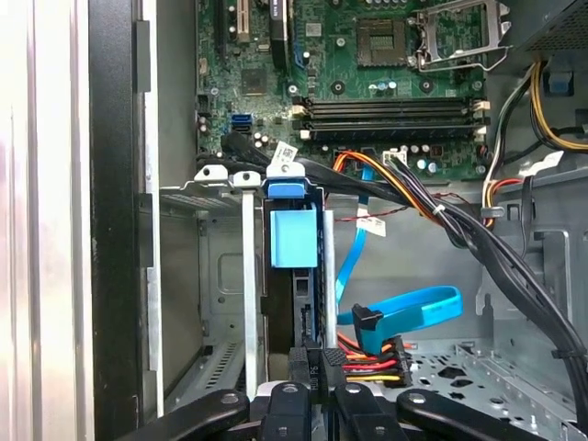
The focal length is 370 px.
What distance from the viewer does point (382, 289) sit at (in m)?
0.322

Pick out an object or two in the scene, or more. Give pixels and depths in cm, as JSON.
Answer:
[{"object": "disk", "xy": [294, 239], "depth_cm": 16.6}]

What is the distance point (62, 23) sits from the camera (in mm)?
332

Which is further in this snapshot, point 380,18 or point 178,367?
point 380,18

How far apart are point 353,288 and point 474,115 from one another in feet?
0.581

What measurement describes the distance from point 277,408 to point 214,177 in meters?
0.102

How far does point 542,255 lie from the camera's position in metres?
0.261

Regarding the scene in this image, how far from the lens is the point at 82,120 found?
0.330 meters

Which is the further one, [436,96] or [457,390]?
[436,96]

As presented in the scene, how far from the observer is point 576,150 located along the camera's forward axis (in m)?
0.266

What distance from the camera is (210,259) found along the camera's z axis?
32.1 centimetres

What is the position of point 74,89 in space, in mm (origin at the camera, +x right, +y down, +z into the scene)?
(-199, -124, 331)

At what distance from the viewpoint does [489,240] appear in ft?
0.744

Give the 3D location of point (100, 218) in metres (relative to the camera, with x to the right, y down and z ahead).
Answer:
(-0.079, -0.003, 0.150)

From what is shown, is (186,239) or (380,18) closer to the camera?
(186,239)

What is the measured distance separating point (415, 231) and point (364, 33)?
17.7 cm

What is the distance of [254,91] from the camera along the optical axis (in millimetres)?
308

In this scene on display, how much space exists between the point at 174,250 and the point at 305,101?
154mm
